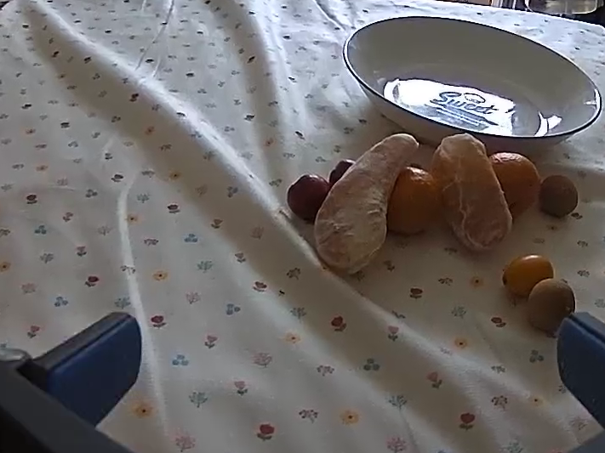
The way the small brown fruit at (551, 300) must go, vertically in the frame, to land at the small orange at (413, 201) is up.
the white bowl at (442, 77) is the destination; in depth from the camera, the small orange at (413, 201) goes farther
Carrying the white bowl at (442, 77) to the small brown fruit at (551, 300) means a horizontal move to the right in the frame.
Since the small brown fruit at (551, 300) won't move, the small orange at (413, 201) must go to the right in the image to meet it.
